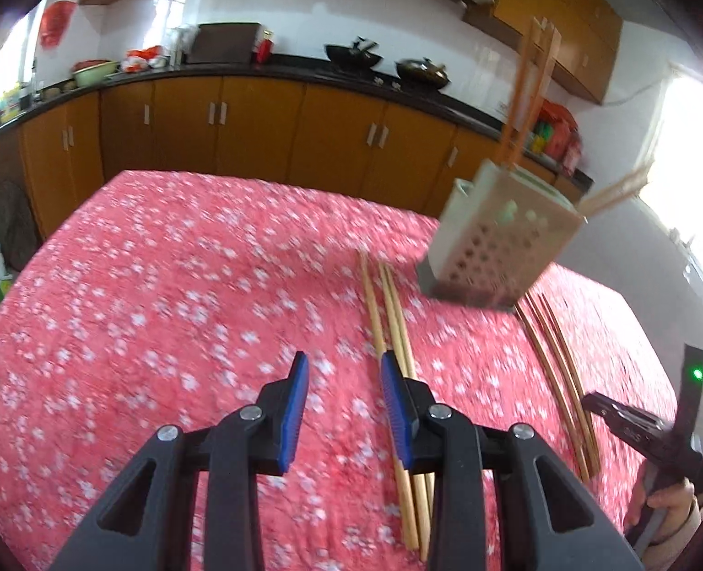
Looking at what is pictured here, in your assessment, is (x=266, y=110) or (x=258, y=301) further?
(x=266, y=110)

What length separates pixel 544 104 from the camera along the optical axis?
138.4 cm

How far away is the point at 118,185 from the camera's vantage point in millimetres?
276

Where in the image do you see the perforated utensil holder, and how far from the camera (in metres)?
(494, 239), 0.225 metres

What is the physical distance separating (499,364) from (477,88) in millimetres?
2049

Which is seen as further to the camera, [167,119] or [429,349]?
[167,119]

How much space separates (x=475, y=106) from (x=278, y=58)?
1361 mm

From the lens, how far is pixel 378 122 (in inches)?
45.64

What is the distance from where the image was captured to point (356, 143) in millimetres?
1229

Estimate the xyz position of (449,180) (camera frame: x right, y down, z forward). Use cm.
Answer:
(53.6, -57.3, 139.5)

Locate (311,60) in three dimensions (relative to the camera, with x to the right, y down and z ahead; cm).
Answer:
(-23.3, -136.6, 128.5)

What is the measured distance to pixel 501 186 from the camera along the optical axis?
0.185 m

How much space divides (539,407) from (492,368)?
0.218ft

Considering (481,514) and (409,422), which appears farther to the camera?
(409,422)

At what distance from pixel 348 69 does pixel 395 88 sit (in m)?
0.264

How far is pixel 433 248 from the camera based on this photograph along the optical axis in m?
0.275

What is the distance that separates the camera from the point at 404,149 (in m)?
1.264

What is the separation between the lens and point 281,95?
3.350ft
